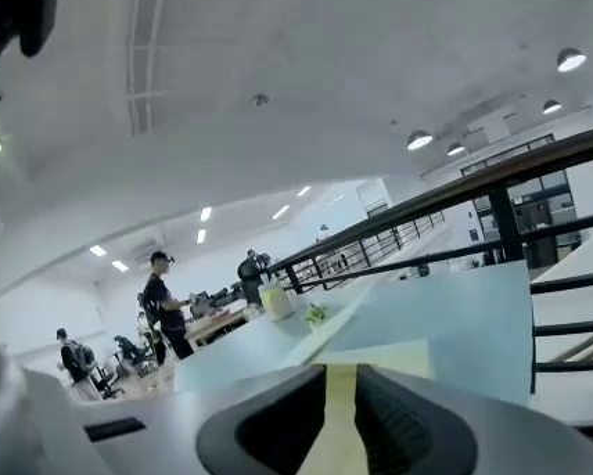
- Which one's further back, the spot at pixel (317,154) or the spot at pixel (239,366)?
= spot at pixel (317,154)
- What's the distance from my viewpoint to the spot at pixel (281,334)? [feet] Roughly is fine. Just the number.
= 2
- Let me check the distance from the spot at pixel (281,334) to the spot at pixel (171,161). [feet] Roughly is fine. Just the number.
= 10
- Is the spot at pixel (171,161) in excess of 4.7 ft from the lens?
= Yes
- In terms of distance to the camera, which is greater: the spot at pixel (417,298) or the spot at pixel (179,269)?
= spot at pixel (179,269)
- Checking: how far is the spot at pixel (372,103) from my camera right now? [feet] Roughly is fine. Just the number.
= 12
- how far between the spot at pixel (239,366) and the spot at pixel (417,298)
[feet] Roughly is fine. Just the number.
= 2
